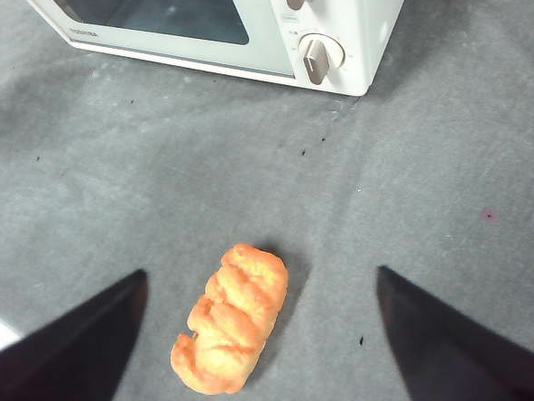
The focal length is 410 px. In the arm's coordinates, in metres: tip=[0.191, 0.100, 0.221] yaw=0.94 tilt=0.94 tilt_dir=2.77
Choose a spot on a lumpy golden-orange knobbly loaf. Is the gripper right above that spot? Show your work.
Lumpy golden-orange knobbly loaf: pixel (232, 331)
Spot straight below the gripper: (352, 361)
Gap right in the image ≈ -0.076 m
Gap up in the image ≈ 0.016 m
Image right, in the arm's axes = (cos(yaw), sin(yaw)) = (cos(0.94), sin(0.94)) = (0.590, 0.808)
Image up, in the arm's axes = (-sin(yaw), cos(yaw)) = (-0.808, 0.590)
Move = gap right × image right + gap up × image up = -0.076 × (0.590, 0.808) + 0.016 × (-0.808, 0.590) = (-0.058, -0.052) m
Goal = tip + move = (0.191, 0.100) + (-0.058, -0.052) = (0.133, 0.048) m
Distance to move = √((-0.058)² + (-0.052)²) = 0.078 m
Lined up (within 0.02 m)? 0.078 ≥ 0.02, so no
